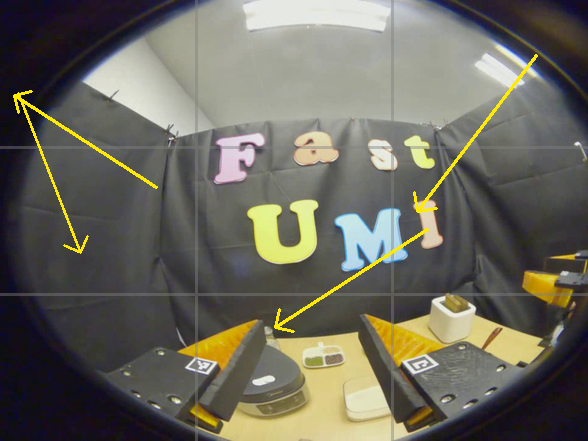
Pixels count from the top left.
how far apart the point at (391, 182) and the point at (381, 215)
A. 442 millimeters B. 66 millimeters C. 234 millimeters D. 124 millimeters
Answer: C
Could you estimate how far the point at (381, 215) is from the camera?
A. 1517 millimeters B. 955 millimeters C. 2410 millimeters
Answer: B
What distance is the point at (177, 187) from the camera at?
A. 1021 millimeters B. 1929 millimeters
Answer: A
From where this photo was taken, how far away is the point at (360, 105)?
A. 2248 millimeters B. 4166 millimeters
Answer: A
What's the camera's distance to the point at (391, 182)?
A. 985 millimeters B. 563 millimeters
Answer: A
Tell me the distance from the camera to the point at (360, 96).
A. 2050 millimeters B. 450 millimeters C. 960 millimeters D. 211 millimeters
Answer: A
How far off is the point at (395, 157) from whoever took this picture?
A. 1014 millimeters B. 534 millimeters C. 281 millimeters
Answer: A
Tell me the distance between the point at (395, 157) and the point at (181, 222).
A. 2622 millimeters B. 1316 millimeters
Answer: B
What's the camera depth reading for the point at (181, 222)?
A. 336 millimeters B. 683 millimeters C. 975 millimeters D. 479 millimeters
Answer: C
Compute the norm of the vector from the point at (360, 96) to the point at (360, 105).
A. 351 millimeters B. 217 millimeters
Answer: B
